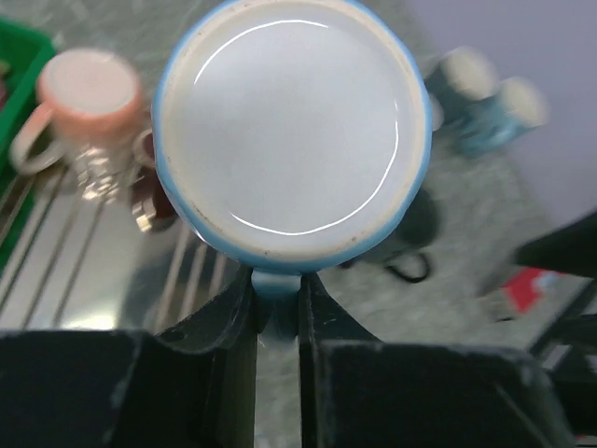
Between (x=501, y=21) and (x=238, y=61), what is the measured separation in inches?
28.09

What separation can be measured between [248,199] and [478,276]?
20.60 inches

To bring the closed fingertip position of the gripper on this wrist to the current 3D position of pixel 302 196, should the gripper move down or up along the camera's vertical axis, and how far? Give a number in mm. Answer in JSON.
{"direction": "up", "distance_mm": 26}

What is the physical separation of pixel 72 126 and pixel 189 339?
0.309m

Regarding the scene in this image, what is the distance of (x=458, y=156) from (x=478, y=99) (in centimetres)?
13.1

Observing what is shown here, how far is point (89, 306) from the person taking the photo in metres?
0.335

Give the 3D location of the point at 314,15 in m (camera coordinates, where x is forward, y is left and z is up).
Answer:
(0.096, -0.005, 0.056)

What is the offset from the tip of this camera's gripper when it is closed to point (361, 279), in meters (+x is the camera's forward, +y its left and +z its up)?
(0.306, -0.086, -0.048)

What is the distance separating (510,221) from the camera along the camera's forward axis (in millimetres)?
603

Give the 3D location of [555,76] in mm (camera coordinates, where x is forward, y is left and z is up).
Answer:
(591, -423, 246)

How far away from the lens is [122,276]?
1.164ft

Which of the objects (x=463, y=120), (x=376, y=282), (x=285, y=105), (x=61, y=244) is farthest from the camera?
(x=463, y=120)

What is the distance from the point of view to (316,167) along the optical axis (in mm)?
96

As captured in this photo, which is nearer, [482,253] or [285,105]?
[285,105]

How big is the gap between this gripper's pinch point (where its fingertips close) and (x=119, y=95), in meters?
0.266

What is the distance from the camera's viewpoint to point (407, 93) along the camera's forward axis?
97mm

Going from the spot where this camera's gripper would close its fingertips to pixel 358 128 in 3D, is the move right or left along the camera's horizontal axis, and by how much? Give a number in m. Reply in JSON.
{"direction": "right", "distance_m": 0.022}

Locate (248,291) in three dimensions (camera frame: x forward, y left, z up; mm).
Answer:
(107, 14, -19)

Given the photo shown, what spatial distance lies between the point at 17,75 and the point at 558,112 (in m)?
0.763

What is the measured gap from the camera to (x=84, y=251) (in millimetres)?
349

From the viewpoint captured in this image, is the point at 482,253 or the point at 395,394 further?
the point at 482,253

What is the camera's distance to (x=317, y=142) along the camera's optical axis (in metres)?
0.096

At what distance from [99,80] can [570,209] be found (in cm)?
74.9

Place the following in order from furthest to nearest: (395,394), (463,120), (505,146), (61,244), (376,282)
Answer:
(505,146) > (463,120) > (376,282) > (61,244) > (395,394)

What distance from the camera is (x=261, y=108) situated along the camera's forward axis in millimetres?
96

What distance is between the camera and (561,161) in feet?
2.072

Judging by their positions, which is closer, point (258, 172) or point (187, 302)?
point (258, 172)
